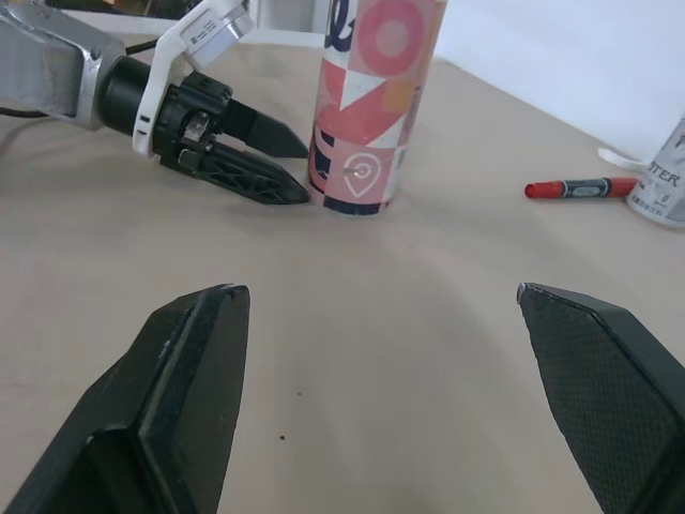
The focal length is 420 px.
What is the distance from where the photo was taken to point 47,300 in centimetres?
19.2

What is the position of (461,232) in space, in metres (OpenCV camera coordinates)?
(0.087, -0.018, 0.304)

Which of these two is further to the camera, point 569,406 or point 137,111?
point 137,111

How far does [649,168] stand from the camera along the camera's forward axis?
36.9 cm

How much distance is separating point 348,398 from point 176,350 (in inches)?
4.83

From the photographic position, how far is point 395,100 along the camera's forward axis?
24.5cm

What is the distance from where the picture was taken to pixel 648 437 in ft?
0.197

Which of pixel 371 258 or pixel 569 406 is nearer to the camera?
pixel 569 406

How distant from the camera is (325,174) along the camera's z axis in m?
0.277

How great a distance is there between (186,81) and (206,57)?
0.86 inches

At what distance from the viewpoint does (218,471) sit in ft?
0.238

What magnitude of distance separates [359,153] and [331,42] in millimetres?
65

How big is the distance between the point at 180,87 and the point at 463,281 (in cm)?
21.2

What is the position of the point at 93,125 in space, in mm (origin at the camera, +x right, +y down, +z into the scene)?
(-160, -85, 268)

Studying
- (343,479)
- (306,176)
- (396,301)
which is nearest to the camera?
(343,479)

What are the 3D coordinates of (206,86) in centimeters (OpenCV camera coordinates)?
(-8.8, -11.1, 26.9)

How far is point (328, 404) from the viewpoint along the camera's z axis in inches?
6.72

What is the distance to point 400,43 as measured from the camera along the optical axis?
0.226m

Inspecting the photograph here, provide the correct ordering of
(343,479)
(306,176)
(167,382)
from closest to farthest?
1. (167,382)
2. (343,479)
3. (306,176)

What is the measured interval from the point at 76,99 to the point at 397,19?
19.7 centimetres

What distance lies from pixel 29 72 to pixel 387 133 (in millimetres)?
212

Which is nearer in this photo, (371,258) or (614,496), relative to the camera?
(614,496)

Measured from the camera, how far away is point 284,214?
0.280 meters
